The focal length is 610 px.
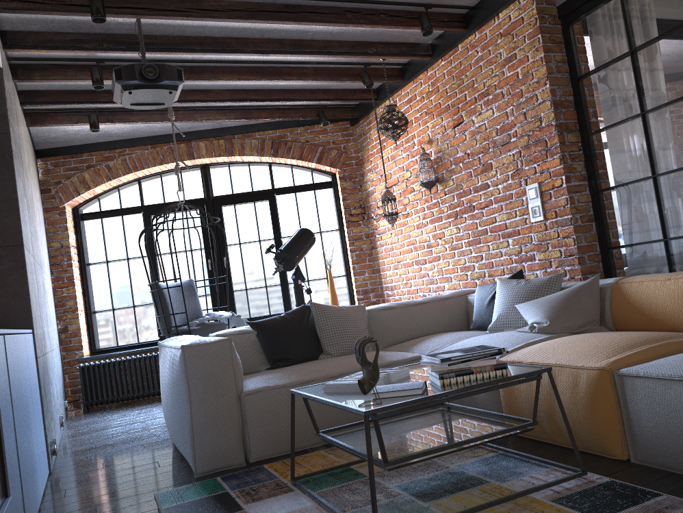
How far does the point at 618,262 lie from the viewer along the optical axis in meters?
3.85

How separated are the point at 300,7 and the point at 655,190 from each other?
2515 millimetres

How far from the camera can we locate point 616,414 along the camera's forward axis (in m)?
2.30

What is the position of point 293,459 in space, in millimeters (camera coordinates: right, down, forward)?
(-205, 866, 2581)

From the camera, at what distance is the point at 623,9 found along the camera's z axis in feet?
11.8

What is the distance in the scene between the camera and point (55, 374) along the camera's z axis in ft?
16.4

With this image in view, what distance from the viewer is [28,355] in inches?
124

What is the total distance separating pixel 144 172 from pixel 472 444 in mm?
5325

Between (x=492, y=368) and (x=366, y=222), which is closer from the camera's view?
(x=492, y=368)

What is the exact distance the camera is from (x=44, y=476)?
318 cm

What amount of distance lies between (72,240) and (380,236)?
3251mm

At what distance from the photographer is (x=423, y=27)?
4.31 m

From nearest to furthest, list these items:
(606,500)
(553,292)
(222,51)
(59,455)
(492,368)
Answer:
1. (606,500)
2. (492,368)
3. (553,292)
4. (59,455)
5. (222,51)

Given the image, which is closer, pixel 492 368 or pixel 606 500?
pixel 606 500

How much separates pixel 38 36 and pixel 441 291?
3.64 metres

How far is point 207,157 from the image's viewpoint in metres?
6.49

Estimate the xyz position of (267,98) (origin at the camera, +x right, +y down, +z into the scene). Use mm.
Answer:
(-672, -1444, 5549)

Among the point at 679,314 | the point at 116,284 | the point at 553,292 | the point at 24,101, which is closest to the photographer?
the point at 679,314

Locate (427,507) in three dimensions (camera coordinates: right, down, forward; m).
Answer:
(0.30, 0.87, 2.10)

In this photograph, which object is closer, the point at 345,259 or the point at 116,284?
the point at 345,259

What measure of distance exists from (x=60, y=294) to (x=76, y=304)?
0.20 meters

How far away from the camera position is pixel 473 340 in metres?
3.43

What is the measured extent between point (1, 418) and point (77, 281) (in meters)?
4.66
